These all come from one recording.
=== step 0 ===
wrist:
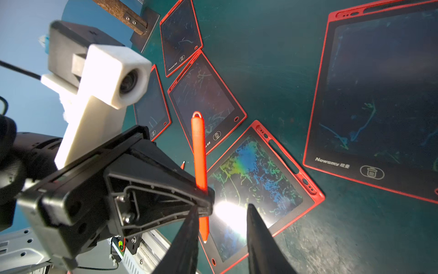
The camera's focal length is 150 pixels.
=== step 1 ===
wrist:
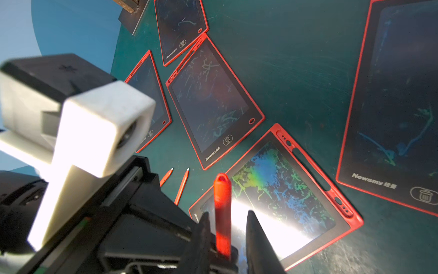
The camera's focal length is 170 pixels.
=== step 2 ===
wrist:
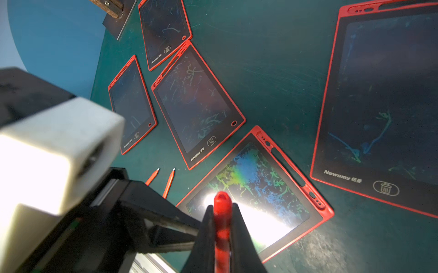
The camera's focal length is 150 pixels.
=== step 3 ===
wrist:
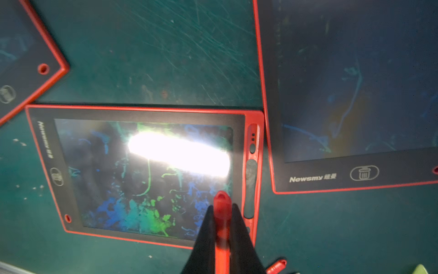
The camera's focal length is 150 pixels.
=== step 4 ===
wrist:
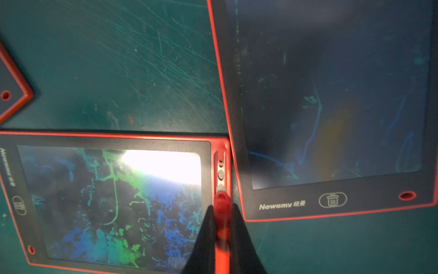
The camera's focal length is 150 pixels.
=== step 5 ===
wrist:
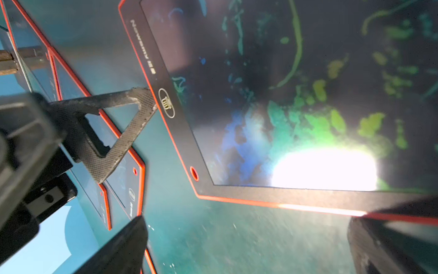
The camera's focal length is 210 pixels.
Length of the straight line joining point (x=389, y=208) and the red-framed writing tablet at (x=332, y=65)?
around 0.055 m
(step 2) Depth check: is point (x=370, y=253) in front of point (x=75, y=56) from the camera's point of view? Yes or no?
yes
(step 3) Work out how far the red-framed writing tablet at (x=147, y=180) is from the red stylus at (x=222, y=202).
around 0.104 m
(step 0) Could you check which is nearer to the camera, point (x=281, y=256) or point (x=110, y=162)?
point (x=281, y=256)
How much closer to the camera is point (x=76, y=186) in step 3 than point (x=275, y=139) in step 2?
0.066 m
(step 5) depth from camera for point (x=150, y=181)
around 0.226 m
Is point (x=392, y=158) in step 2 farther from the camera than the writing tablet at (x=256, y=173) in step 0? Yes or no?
no
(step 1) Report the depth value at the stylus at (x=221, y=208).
around 0.096 m
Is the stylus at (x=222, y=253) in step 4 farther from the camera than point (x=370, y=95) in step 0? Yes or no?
no
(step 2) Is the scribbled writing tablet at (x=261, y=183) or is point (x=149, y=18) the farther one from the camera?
point (x=149, y=18)
